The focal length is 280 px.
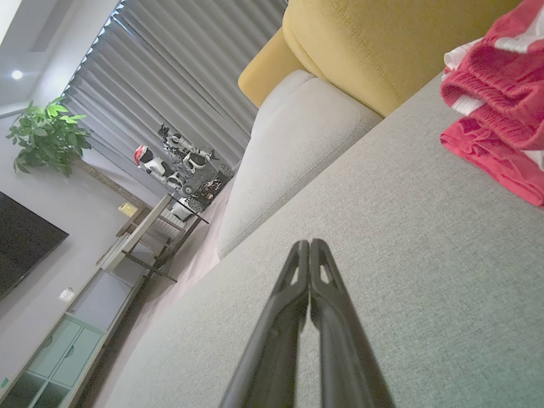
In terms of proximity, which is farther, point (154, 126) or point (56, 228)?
point (154, 126)

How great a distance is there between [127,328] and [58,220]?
1349mm

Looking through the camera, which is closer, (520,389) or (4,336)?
(520,389)

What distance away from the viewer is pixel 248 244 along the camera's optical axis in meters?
0.48

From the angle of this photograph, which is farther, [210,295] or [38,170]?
[38,170]

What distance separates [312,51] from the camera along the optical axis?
112.1 cm

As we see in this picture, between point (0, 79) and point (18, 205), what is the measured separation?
1489 millimetres

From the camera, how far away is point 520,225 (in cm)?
15.4

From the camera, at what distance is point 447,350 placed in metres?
0.14

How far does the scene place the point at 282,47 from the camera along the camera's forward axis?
2589 millimetres

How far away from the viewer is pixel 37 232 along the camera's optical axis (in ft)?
8.70

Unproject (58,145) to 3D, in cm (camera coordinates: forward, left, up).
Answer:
(318.7, 222.2, 59.9)

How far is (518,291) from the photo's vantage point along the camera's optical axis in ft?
0.44

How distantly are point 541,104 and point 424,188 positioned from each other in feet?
0.36

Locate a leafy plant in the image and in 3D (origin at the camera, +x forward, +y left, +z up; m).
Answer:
[49, 138], at (3.132, 2.273, 0.664)

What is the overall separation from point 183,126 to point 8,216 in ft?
6.73

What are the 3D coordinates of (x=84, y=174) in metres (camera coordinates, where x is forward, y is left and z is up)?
(3.644, 2.242, 0.342)

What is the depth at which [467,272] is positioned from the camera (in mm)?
162
